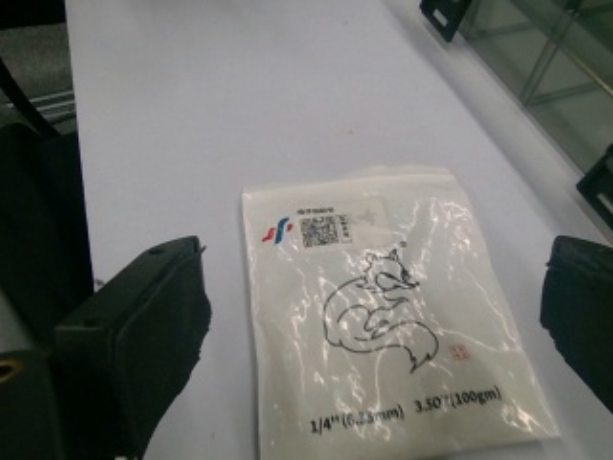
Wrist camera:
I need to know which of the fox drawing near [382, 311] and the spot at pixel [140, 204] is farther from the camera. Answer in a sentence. Of the fox drawing near [382, 311] and the spot at pixel [140, 204], the one farther from the camera is the spot at pixel [140, 204].
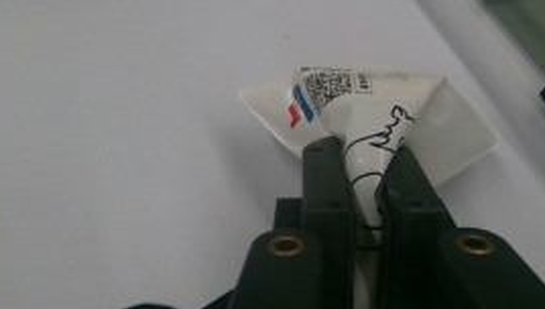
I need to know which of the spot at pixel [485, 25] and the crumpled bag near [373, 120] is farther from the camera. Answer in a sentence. Of the spot at pixel [485, 25] and the crumpled bag near [373, 120], the one farther from the camera is the spot at pixel [485, 25].
